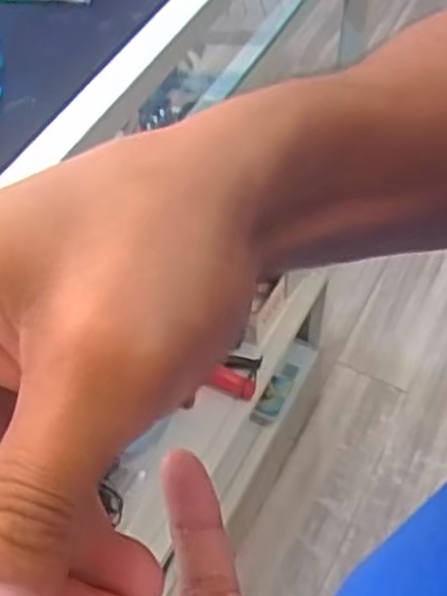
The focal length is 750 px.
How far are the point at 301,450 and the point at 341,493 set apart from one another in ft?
0.356

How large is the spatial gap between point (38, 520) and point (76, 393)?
2.4cm

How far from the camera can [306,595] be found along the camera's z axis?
1.297m

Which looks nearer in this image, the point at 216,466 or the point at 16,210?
the point at 16,210

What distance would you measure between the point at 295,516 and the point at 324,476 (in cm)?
9.5

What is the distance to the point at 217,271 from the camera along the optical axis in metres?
0.159

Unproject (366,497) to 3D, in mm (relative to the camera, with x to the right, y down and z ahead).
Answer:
(256, 359, 1410)

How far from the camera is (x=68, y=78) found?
516 mm

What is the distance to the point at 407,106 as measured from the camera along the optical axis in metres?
0.255

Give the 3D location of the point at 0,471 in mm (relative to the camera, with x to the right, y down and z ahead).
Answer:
(-42, 33, 140)

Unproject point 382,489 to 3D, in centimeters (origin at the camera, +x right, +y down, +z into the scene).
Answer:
(28.6, 34.5, 141.8)

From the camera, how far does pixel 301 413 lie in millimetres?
1510

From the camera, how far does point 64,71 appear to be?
519 mm

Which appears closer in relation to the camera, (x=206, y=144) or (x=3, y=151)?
(x=206, y=144)

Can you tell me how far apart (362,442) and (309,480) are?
131 mm

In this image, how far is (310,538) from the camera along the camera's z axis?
1.367 meters

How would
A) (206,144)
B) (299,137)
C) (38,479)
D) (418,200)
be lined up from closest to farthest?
(38,479) < (206,144) < (299,137) < (418,200)

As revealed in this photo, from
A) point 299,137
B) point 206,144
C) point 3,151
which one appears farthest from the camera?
point 3,151

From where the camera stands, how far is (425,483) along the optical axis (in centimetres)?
141.8

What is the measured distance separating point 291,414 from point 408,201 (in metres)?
1.275

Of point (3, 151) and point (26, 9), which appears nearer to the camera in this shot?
point (3, 151)

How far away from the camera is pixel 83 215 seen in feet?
0.508

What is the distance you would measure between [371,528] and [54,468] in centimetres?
133.9
